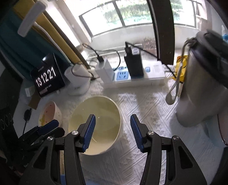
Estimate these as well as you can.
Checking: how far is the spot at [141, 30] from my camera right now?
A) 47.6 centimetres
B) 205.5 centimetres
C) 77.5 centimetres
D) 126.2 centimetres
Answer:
D
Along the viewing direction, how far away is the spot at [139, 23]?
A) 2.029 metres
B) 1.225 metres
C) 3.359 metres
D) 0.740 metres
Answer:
B
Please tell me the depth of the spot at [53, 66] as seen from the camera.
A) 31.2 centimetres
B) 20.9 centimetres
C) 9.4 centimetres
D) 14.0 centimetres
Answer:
A
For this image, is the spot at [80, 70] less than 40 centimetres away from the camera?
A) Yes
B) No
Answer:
A
